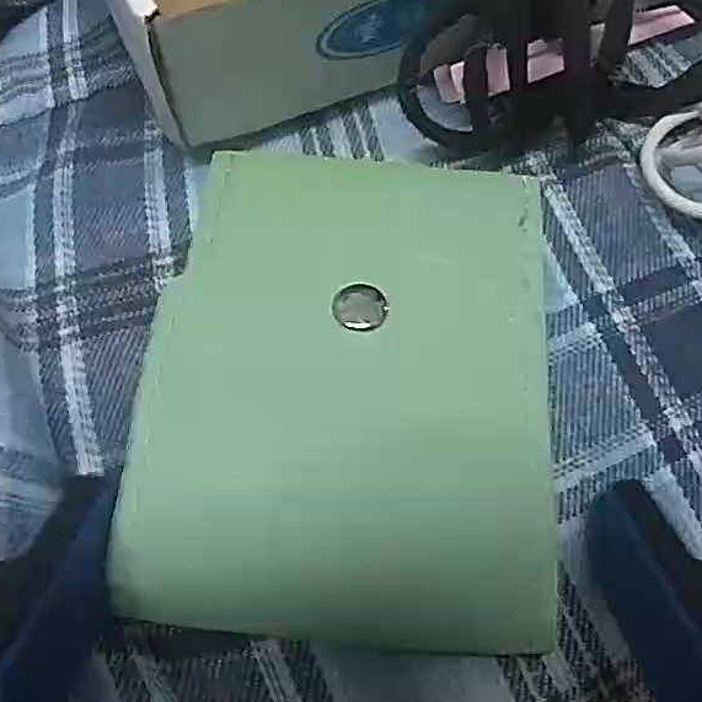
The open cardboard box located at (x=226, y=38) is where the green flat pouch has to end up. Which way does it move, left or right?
Left.
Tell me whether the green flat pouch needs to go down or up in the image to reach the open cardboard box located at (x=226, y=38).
Up.
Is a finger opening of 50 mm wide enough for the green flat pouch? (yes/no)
No.
